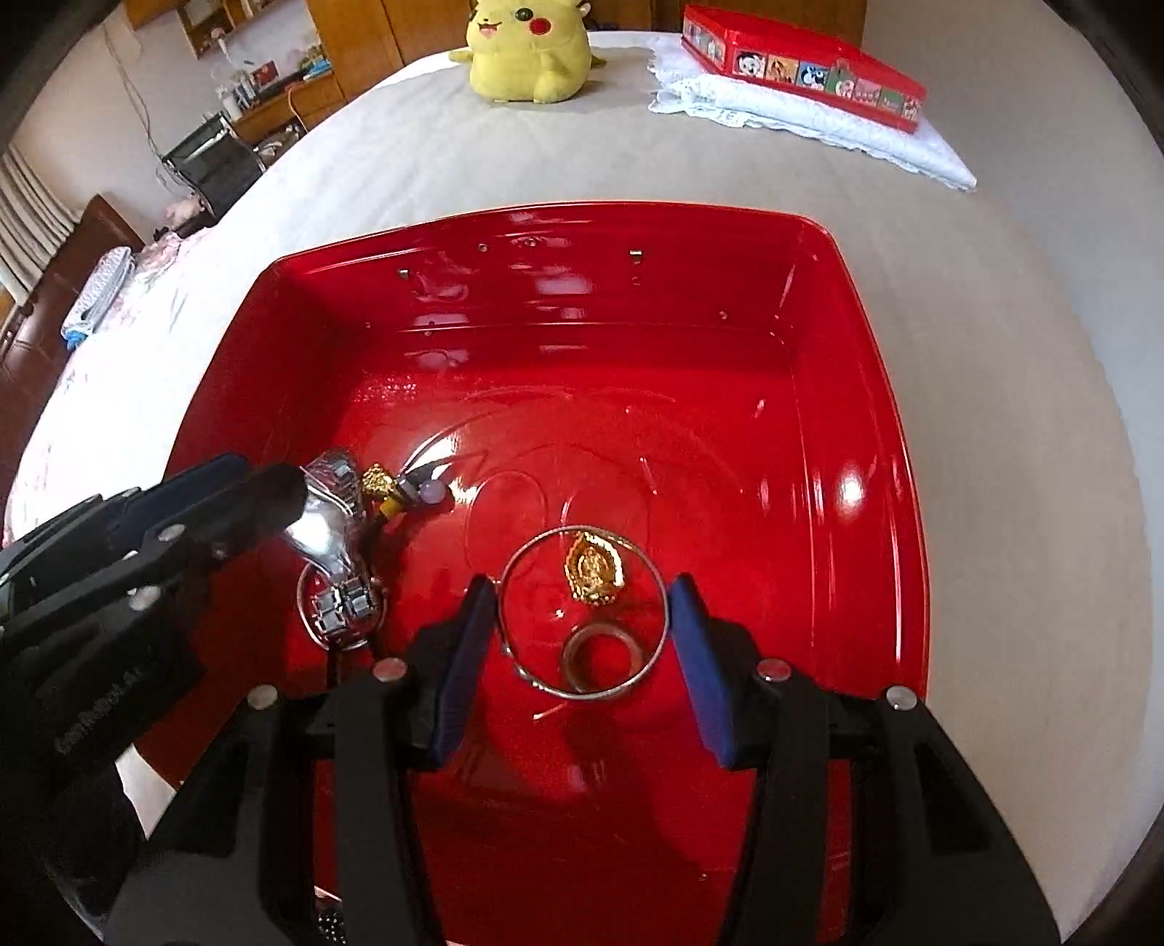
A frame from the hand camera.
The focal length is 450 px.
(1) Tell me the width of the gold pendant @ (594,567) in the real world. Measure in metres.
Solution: I'd say 0.023 metres.
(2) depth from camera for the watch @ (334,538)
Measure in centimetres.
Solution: Its depth is about 15.4 centimetres.
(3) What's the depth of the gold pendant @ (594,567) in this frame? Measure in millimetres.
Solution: Looks like 153 millimetres.
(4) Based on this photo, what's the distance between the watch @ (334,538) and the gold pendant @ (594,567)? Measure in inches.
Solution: Estimated: 4.0 inches.
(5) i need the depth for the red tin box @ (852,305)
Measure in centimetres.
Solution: Around 11.4 centimetres.
